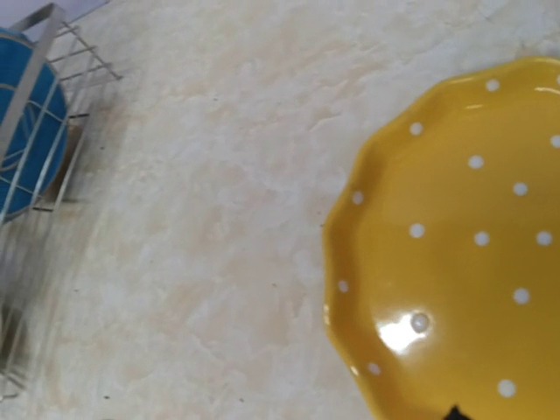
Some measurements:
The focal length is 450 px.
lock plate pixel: Not in frame.
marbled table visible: 1.
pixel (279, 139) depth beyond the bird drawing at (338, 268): No bird drawing in this image.
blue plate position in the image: (25, 150)
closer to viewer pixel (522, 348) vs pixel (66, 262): Pixel (522, 348).
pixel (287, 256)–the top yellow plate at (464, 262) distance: 12 centimeters.
